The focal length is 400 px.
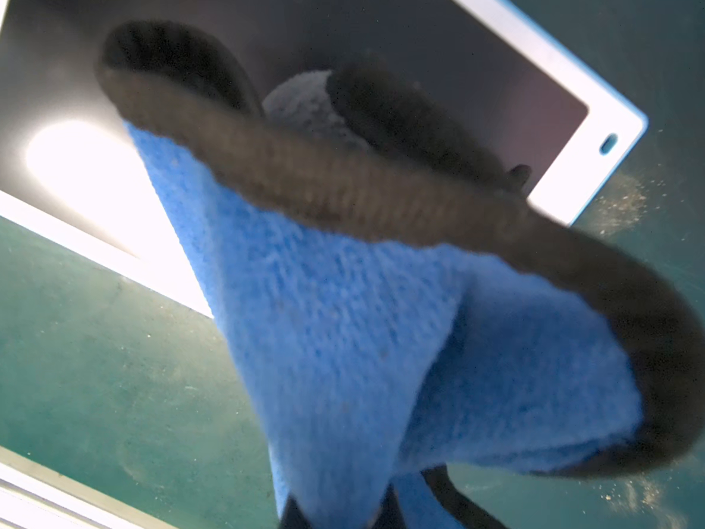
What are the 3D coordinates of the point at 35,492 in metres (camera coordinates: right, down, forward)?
(-0.194, 0.130, 0.242)

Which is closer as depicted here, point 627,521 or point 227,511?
point 227,511

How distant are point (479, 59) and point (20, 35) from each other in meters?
0.194

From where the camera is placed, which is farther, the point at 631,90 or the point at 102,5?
the point at 631,90

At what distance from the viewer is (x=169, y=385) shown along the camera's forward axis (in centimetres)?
22.5

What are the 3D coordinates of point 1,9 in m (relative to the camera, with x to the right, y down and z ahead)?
(-0.141, -0.095, 0.147)

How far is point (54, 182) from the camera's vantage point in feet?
0.574

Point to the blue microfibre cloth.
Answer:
[347, 332]

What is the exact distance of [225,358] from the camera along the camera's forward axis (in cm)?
22.2

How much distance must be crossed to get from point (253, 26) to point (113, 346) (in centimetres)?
16.7

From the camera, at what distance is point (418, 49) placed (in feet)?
0.564

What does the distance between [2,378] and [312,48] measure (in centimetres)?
23.0

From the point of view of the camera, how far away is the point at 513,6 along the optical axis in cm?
17.0

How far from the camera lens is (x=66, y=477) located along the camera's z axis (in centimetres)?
24.2

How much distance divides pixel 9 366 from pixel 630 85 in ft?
1.120

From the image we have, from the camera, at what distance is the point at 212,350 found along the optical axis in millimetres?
219

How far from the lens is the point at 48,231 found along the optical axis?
18.3 centimetres

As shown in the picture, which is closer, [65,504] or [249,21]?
[249,21]
